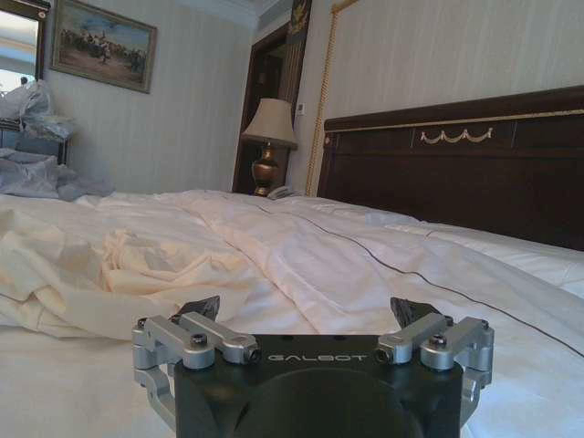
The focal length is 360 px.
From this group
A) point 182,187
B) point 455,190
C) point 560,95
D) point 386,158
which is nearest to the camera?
point 560,95

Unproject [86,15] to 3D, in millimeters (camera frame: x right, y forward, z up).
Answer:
(-1715, 3020, 1762)

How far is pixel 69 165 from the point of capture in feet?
10.333

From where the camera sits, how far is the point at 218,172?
379.4 centimetres

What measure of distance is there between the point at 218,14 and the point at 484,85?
2.989 meters

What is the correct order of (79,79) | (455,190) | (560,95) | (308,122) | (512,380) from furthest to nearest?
1. (79,79)
2. (308,122)
3. (455,190)
4. (560,95)
5. (512,380)

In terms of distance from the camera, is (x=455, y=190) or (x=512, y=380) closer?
(x=512, y=380)

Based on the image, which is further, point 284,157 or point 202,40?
point 202,40

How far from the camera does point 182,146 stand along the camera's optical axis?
3.581 meters

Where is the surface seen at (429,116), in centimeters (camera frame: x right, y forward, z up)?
(64.5, 160.7, 47.5)

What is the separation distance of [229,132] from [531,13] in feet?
9.551

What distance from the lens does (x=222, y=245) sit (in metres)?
0.730

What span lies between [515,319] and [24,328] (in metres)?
0.480

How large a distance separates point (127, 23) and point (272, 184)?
80.79 inches

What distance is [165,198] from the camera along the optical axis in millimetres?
1605

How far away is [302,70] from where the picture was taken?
2.775 m

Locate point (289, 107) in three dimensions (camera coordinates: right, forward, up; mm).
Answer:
(19, 2561, 819)

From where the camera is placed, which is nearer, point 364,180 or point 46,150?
point 364,180

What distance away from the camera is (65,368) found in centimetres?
26.1

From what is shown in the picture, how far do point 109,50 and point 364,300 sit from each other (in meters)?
3.564

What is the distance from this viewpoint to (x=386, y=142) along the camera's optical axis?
184.8 centimetres

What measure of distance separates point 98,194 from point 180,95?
2499 mm

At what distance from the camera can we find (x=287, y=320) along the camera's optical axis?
1.293 feet
